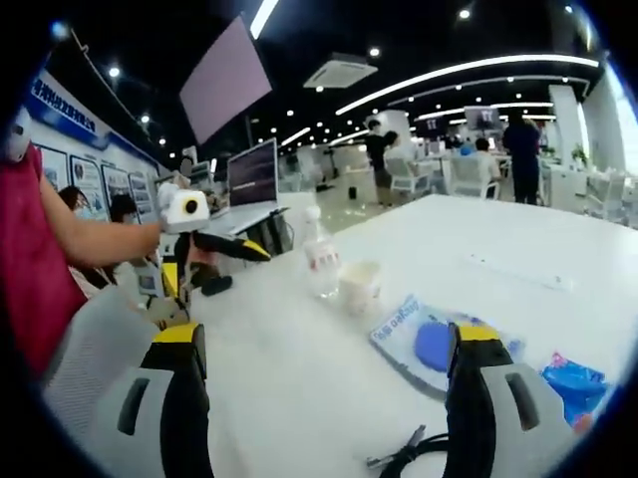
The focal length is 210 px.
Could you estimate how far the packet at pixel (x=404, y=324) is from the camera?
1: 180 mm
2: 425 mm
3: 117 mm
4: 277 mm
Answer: 4: 277 mm
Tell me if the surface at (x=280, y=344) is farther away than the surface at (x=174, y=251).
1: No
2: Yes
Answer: 2: Yes
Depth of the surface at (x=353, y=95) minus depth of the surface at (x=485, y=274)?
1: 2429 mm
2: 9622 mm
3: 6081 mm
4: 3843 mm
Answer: 4: 3843 mm
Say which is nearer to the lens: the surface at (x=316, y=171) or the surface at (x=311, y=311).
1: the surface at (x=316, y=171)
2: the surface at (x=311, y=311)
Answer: 2: the surface at (x=311, y=311)
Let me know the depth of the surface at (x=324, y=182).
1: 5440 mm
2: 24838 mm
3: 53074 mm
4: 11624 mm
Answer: 1: 5440 mm
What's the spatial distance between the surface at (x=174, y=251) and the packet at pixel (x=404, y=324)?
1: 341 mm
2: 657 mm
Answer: 1: 341 mm
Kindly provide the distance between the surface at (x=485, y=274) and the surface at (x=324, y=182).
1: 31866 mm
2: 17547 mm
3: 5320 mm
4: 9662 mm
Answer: 3: 5320 mm
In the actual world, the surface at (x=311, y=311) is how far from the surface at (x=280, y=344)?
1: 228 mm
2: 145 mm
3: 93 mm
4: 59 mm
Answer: 3: 93 mm
